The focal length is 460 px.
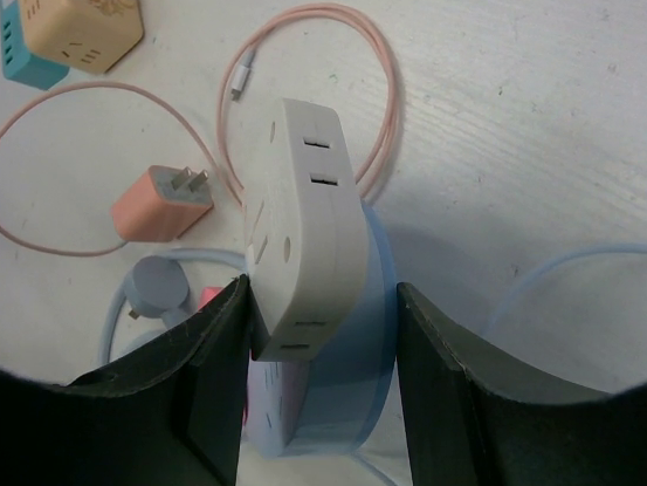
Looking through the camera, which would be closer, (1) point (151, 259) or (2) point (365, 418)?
(2) point (365, 418)

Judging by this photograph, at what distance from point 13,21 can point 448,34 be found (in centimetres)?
36.3

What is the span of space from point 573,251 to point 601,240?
0.41 inches

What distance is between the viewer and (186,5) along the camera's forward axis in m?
0.302

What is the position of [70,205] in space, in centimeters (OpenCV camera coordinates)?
(-20.7, -3.1, 37.6)

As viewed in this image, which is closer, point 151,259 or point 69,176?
point 151,259

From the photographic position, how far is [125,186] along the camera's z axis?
13.18 inches

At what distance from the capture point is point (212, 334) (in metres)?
0.098

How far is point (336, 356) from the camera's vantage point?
5.28 inches

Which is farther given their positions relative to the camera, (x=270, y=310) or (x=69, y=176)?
(x=69, y=176)

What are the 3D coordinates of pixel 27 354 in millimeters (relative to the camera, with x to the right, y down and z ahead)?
(-265, 99, 411)

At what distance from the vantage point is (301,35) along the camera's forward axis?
9.81 inches

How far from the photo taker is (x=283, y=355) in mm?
122

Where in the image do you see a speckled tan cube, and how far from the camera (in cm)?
(76, 1), 28.3 cm

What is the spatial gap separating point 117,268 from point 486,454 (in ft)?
1.069

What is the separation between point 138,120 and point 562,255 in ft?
0.938

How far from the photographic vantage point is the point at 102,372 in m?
0.078

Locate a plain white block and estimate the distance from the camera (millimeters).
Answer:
(308,231), 98 millimeters

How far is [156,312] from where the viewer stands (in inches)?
11.29
